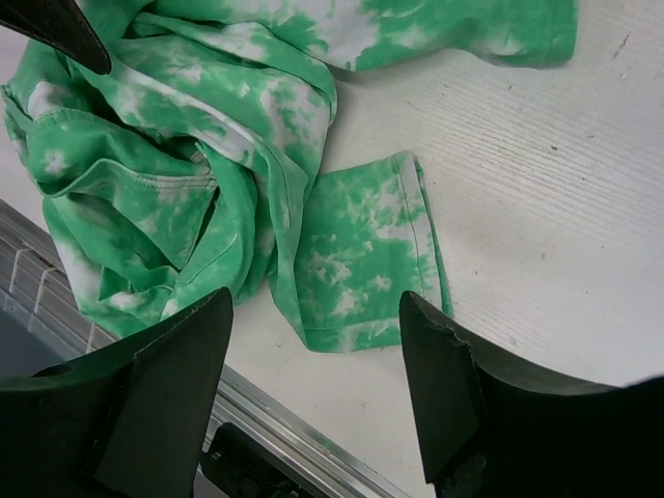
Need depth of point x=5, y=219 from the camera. The depth is 50.8 cm.
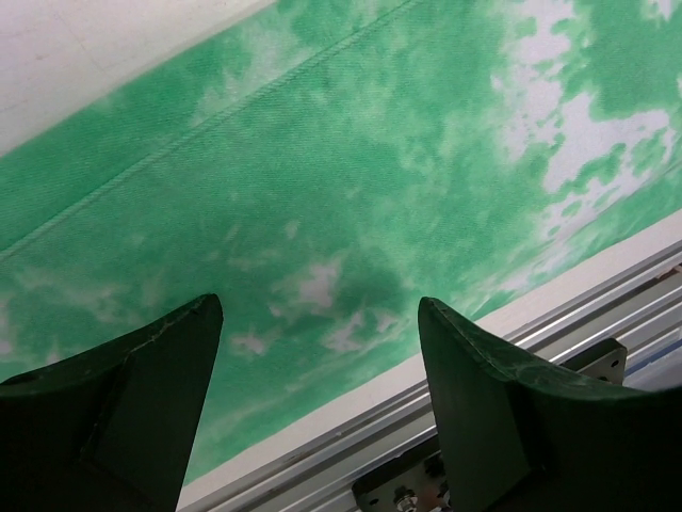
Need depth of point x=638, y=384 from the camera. The depth is 30.5 cm.
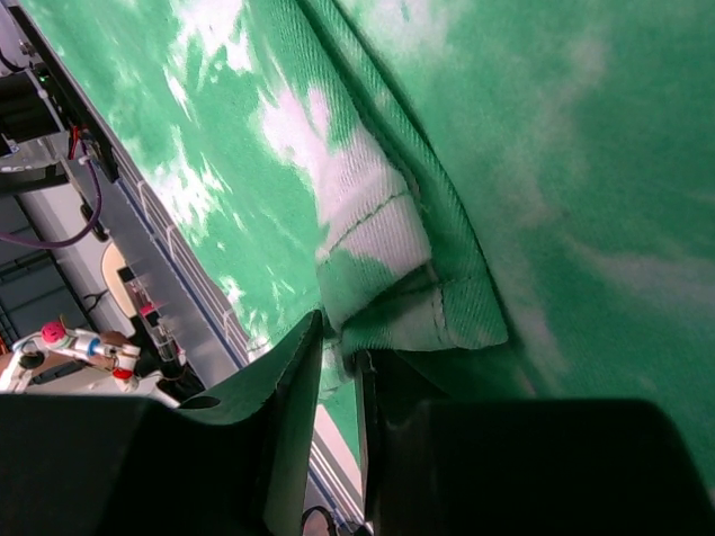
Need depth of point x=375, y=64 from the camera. The depth is 9.0 cm.
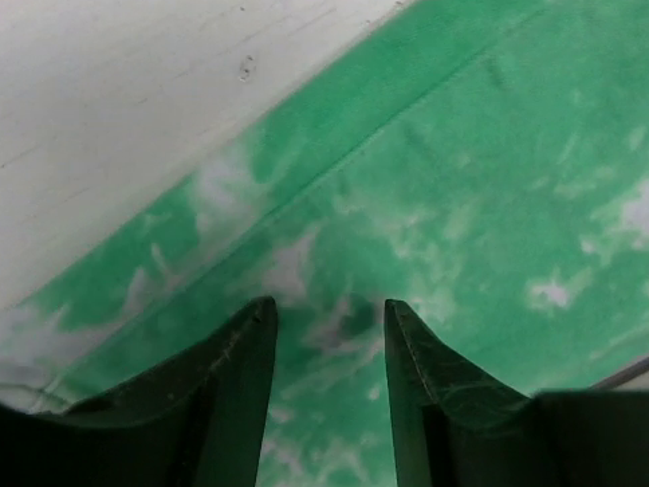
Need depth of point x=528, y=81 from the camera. The depth is 12.8 cm.
